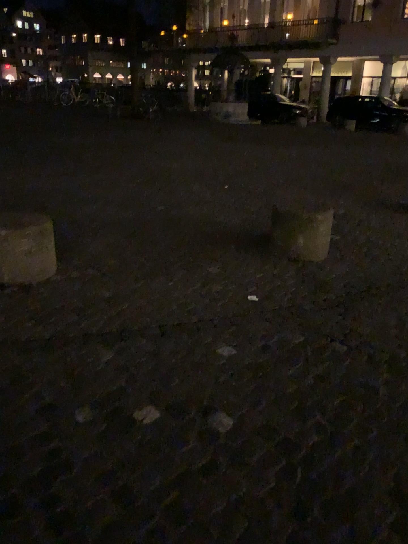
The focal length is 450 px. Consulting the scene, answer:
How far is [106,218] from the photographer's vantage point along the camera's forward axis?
4.48 m

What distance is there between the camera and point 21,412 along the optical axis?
189 cm

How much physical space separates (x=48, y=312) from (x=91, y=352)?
0.57 meters

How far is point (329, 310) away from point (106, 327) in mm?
1391

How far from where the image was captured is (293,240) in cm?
356

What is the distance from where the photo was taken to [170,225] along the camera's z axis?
434cm

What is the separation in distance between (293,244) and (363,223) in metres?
1.35

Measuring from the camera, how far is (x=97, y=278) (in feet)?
10.5

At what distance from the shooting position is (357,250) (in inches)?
152

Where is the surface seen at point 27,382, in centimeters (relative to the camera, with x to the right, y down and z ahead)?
(-81, 54, 208)

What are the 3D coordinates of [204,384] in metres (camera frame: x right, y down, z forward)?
(0.00, 0.55, 2.08)

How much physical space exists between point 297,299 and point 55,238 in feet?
7.18

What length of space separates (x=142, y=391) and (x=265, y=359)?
66cm

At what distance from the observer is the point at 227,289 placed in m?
3.09

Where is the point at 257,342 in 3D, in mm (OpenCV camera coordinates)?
(296, 417, 2467)

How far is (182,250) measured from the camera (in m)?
3.73

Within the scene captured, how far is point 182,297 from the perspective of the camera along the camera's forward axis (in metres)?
2.96
